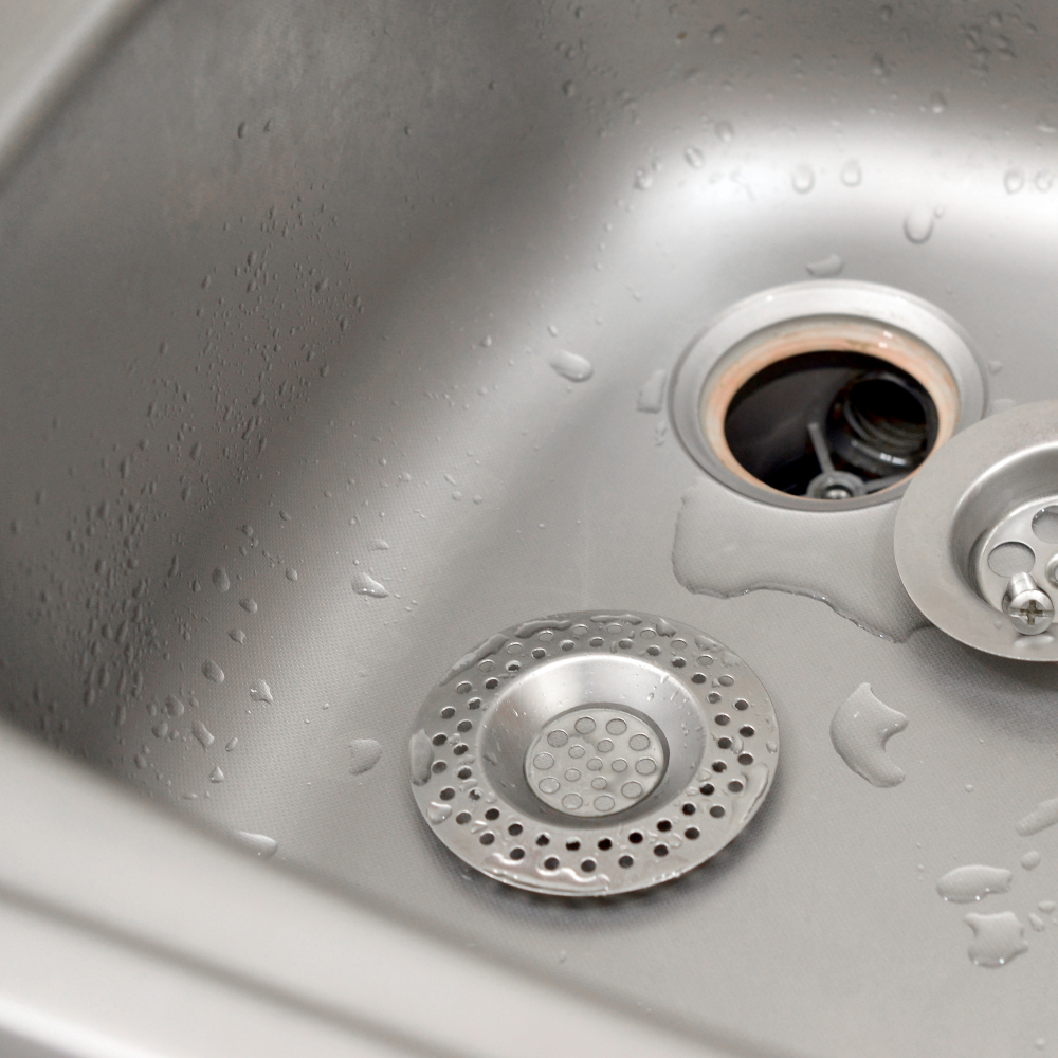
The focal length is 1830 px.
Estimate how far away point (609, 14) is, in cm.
43.5
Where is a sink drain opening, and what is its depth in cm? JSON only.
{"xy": [824, 393], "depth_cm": 43.2}
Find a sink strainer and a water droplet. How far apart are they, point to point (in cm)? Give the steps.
Sink strainer: pixel (595, 752), depth ≈ 36.3 cm
Water droplet: pixel (868, 736), depth ≈ 36.5 cm
Gap in the image plane ≈ 5.5 cm
Depth gap = 36.5 - 36.3 = 0.2 cm
Distance = √(gap in the image plane² + depth gap²) = √(5.5² + 0.2²) = 5.5 cm
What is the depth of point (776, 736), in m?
0.36
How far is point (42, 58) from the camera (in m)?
0.35
